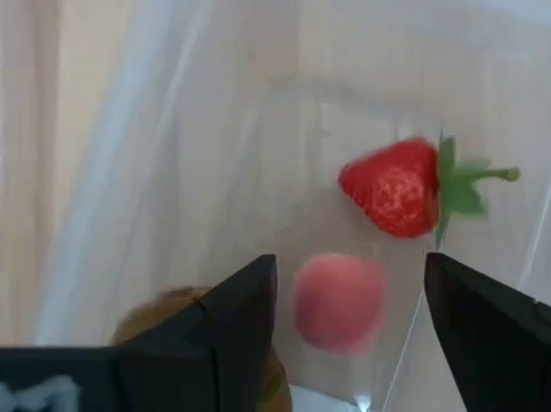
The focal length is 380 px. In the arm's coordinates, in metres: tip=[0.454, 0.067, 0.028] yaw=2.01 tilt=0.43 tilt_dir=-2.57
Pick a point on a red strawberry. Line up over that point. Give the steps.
Red strawberry: pixel (396, 186)
Where the gripper would land: (347, 259)
Error right in the image ≈ 0.014 m
Error up in the image ≈ 0.023 m
Image right, in the arm's axes = (cos(yaw), sin(yaw)) = (cos(2.01), sin(2.01)) = (-0.425, 0.905)
Image up, in the arm's axes = (-sin(yaw), cos(yaw)) = (-0.905, -0.425)
Move = error right × image right + error up × image up = 0.014 × (-0.425, 0.905) + 0.023 × (-0.905, -0.425) = (-0.027, 0.003) m
Goal = tip + move = (0.454, 0.067) + (-0.027, 0.003) = (0.427, 0.070) m
Distance to move = √((-0.027)² + 0.003²) = 0.027 m
Lined up to begin with (within 0.02 m)? 0.027 ≥ 0.02, so no
